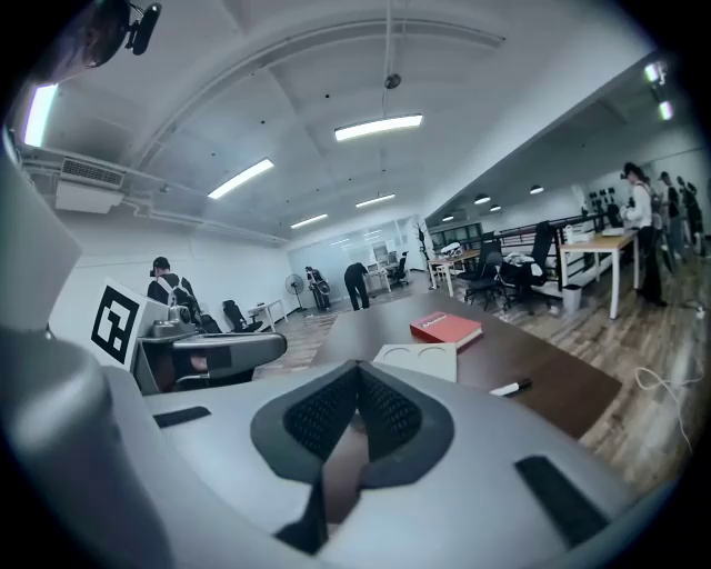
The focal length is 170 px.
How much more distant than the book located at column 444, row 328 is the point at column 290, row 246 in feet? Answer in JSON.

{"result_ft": 17.6}

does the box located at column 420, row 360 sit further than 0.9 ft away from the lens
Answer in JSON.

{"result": true}

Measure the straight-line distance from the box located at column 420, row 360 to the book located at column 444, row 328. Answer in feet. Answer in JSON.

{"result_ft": 0.7}

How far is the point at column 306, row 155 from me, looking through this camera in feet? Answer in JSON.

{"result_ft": 9.3}

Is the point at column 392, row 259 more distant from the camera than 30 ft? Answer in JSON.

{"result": false}

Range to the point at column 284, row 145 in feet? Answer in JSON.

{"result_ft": 7.7}

